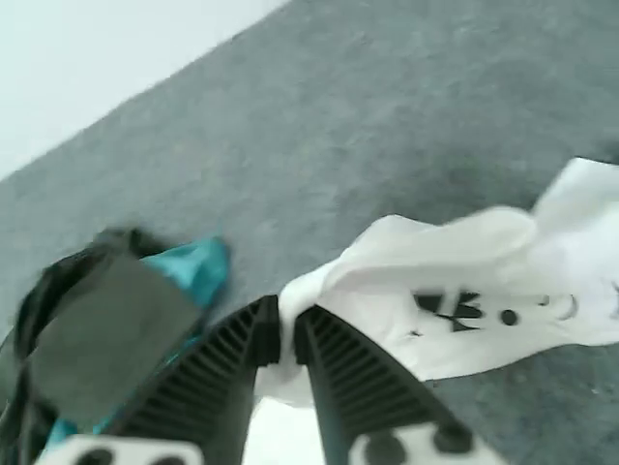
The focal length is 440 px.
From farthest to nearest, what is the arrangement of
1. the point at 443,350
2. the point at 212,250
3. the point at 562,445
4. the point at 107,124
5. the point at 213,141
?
the point at 107,124, the point at 213,141, the point at 212,250, the point at 562,445, the point at 443,350

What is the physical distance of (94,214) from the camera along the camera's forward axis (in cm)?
40.5

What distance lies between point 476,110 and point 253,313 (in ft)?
0.90

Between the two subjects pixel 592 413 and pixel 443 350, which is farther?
pixel 592 413

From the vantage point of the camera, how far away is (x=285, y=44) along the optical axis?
1.315 feet

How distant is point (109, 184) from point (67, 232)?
59 mm

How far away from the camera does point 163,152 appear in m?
0.40

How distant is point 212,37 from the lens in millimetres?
438

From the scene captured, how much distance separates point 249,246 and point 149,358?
0.11m

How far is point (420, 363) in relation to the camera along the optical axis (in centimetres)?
22.4

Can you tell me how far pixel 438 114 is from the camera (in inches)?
13.22

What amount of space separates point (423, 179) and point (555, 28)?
15.2 centimetres

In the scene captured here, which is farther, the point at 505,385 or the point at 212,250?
the point at 212,250

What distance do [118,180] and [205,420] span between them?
1.215ft

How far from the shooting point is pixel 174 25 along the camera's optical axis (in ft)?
1.42

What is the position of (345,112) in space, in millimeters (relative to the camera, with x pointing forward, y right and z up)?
(360, 32, 100)

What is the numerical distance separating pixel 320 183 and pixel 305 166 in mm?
22

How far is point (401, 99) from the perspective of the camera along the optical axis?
13.74 inches

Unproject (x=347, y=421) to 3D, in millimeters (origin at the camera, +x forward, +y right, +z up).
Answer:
(85, 8, -36)

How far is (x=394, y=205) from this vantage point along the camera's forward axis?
0.33 metres

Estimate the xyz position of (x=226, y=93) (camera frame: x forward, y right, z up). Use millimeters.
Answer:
(403, -74, 129)

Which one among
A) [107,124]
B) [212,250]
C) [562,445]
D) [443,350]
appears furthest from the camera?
[107,124]

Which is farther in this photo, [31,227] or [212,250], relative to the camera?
[31,227]
